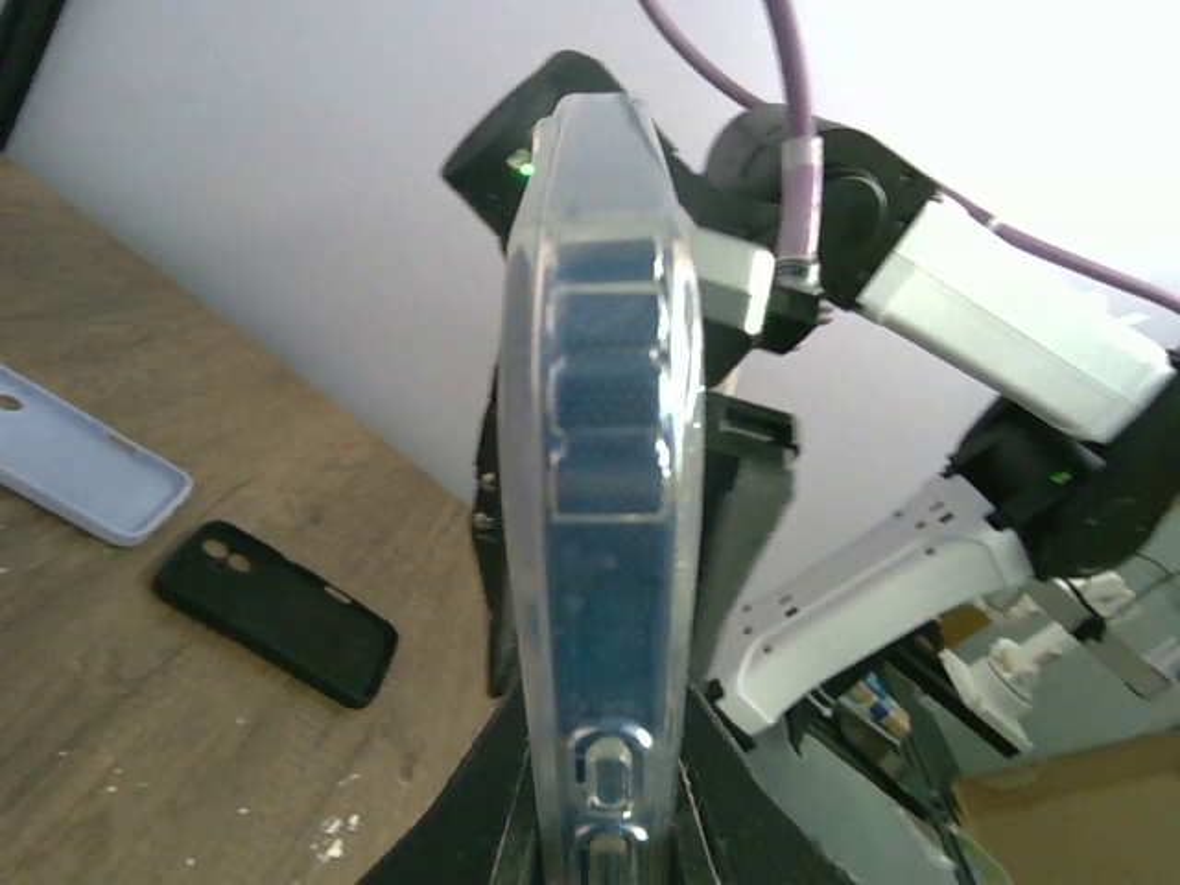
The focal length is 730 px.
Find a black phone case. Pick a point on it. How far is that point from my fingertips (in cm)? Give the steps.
Where the fingertips would meet: at (602, 712), depth: about 9.5 cm
Black phone case: at (227, 579), depth: about 45.5 cm
Forward = object depth - fingertip depth = 45.5 - 9.5 = 36.0 cm
Right of the fingertips: about -23.5 cm
Down from the fingertips: about 4.8 cm
Total distance = sqrt(forward^2 + right^2 + down^2) = sqrt(36.0^2 + (-23.5)^2 + 4.8^2) = 43.3 cm
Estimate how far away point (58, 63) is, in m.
0.676
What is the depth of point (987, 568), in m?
0.403
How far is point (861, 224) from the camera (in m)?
0.266
